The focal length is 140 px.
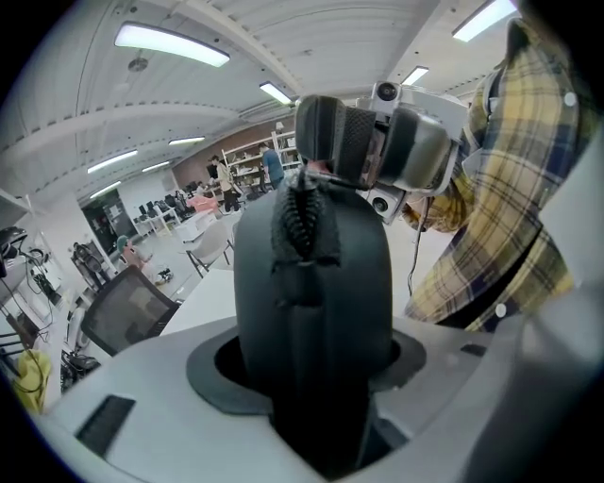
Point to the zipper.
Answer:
[304,220]

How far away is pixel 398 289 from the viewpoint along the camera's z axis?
1.141 m

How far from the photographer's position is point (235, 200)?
376.3cm

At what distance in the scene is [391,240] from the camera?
1.779 m
